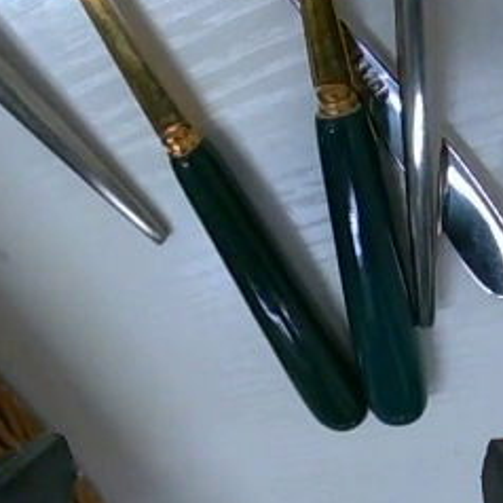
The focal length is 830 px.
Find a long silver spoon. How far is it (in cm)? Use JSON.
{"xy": [478, 231], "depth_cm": 17.5}
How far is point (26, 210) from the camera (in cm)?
20.0
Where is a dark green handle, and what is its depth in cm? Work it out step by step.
Pixel: (318, 366)
Opposite edges: (246, 302), (292, 274)
Span in pixels = sqrt((292 - 246)^2 + (302 - 274)^2) = 54 px
Real span ≈ 1.2 cm
Distance from the camera = focal length * real span / span in pixels = 830 * 1.2 / 54 = 18.4 cm
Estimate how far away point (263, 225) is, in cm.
18.8
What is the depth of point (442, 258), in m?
0.185
